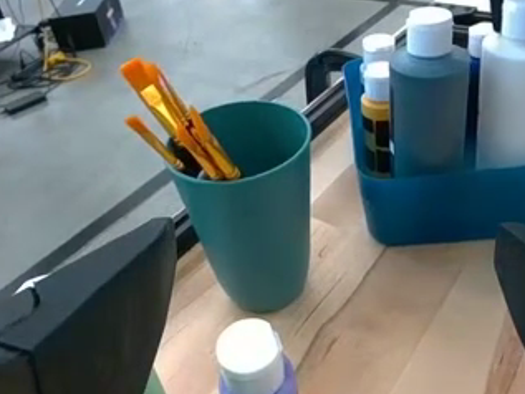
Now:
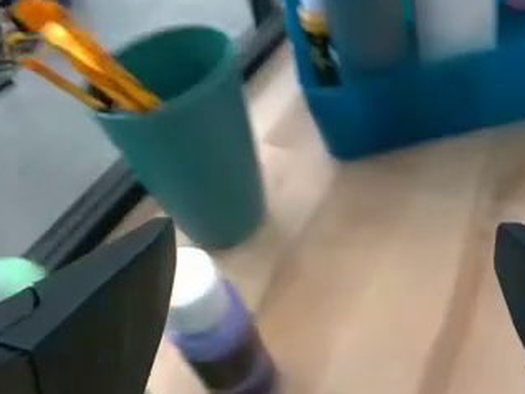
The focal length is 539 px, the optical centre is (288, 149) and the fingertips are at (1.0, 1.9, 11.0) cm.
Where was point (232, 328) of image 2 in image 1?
out of view
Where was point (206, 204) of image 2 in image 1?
[254, 269]
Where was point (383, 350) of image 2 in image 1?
out of view
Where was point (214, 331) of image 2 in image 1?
out of view
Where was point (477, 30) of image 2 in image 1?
out of view
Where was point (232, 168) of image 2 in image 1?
[288, 240]
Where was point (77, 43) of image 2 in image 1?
[168, 105]
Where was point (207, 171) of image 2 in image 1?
[266, 240]
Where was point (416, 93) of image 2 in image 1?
[466, 194]
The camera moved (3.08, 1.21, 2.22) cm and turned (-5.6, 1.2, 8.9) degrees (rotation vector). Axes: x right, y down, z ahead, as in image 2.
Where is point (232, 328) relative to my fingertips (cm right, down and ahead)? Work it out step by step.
Match in image 1: out of view, so can't triangulate
Depth by eye ≈ 21.5 cm
Right of the camera = (x - centre x) · depth / focal length = (232 - 288) · 21.5 / 539 = -2.2 cm
Down from the camera = (y - centre y) · depth / focal length = (328 - 149) · 21.5 / 539 = 7.1 cm
Offset = (right, down, depth) - fingertips = (-2.2, 7.1, 21.5) - (1.0, 1.9, 11.0) = (-3.2, 5.2, 10.5) cm
Is that point where the fingertips would close? no
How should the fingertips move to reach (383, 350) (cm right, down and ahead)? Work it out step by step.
Match in image 1: out of view, so can't triangulate
Depth by eye ≈ 26.8 cm
Right of the camera = (x - centre x) · depth / focal length = (383 - 288) · 26.8 / 539 = 4.7 cm
Down from the camera = (y - centre y) · depth / focal length = (350 - 149) · 26.8 / 539 = 10.0 cm
Offset = (right, down, depth) - fingertips = (4.7, 10.0, 26.8) - (1.0, 1.9, 11.0) = (3.7, 8.1, 15.8) cm
Is that point where the fingertips would close? no
